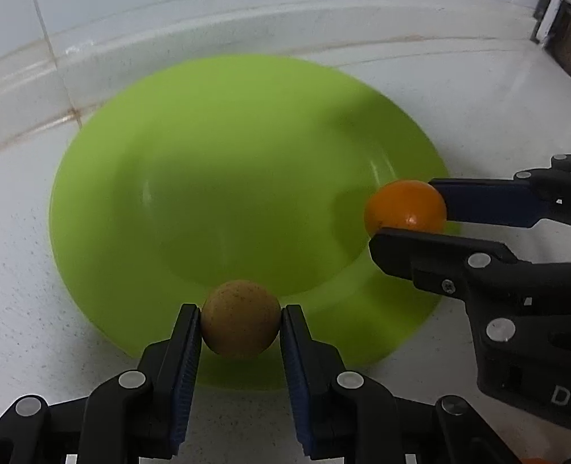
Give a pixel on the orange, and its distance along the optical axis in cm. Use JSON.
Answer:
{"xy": [406, 205], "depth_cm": 13.0}

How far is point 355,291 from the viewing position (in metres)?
0.15

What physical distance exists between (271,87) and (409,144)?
0.322 ft

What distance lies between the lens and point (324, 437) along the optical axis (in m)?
0.07

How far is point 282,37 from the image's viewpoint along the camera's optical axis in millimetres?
257

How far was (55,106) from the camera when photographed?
198 mm

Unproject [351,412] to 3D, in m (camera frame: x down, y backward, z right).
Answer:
(0.040, -0.071, 0.016)

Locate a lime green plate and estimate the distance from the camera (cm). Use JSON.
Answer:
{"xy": [221, 158], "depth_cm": 19.3}

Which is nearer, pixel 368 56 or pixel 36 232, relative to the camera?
pixel 36 232

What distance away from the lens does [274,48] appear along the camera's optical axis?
0.858ft

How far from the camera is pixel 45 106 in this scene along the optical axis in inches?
7.61

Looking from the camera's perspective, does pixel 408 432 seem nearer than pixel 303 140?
Yes

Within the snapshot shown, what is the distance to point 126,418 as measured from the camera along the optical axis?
60 millimetres

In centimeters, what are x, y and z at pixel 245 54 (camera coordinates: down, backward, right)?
(-12.9, -23.1, -2.6)

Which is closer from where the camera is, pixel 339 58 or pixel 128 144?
pixel 128 144

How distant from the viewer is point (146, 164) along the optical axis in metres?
0.18

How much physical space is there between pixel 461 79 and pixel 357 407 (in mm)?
338

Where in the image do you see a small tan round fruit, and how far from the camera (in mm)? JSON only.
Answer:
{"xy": [241, 317], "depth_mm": 102}

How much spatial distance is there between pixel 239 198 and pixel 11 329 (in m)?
0.14

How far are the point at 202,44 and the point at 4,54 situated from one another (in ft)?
0.48
